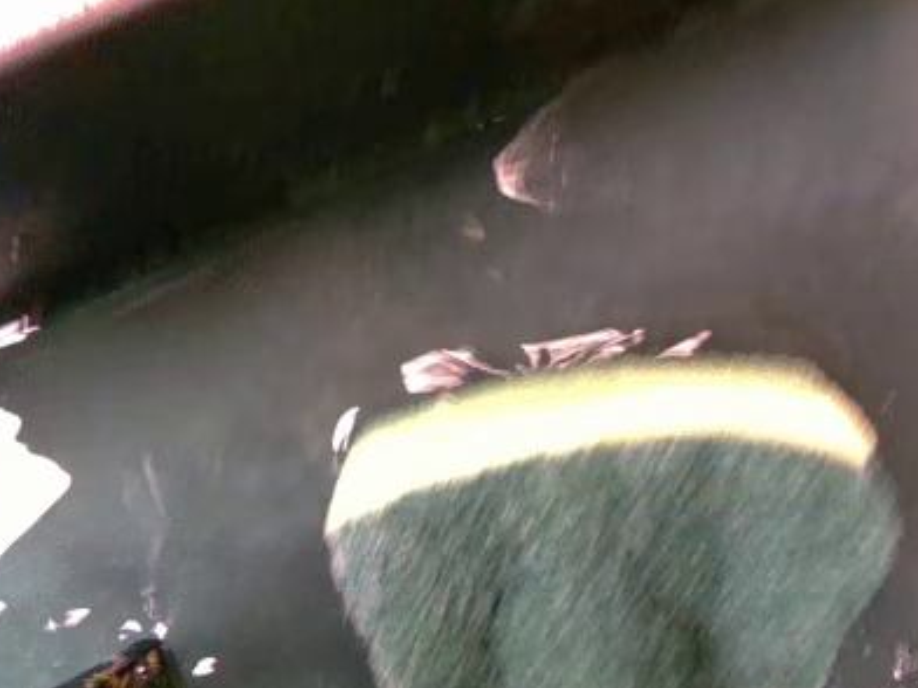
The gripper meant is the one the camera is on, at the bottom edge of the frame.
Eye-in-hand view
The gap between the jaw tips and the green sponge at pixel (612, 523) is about 2.6 cm.
